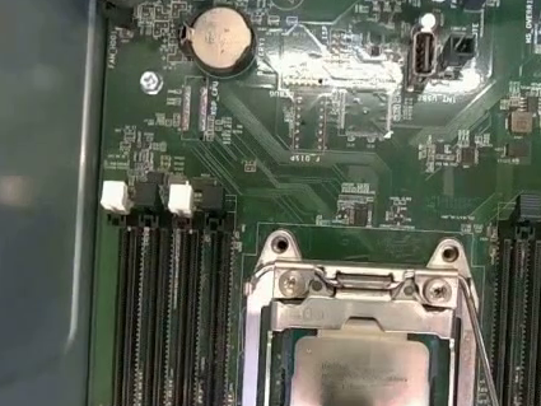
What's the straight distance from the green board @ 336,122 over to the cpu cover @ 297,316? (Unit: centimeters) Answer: Just about 6.5 centimeters.
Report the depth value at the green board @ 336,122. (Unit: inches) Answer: Around 6.7 inches.
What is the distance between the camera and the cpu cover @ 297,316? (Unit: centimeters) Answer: The camera is 15.8 centimeters from the cpu cover @ 297,316.
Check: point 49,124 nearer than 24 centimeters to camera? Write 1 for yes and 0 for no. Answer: 1
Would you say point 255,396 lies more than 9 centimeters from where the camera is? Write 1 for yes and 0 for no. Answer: 1
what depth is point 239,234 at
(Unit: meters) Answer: Point 239,234 sits about 0.170 meters away.
